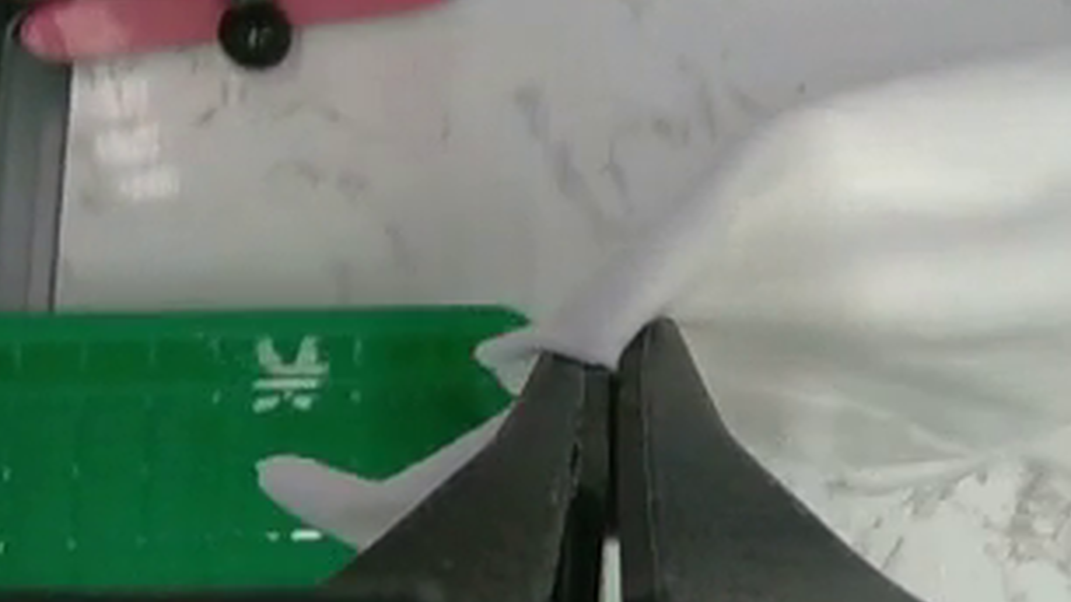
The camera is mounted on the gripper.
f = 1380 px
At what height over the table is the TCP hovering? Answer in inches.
16.4

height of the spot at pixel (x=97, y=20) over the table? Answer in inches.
1.8

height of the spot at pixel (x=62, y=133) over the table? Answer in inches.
0.0

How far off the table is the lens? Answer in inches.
22.1

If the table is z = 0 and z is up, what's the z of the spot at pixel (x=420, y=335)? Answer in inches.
2.3

